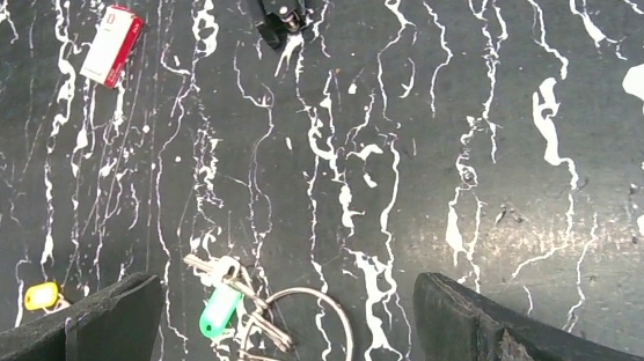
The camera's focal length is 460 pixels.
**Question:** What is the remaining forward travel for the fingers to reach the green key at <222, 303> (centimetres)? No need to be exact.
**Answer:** 9 centimetres

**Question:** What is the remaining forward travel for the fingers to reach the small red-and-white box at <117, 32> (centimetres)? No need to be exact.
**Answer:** 32 centimetres

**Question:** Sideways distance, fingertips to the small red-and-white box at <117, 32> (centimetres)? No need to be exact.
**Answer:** 15 centimetres left

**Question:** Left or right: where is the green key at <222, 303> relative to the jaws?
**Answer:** left

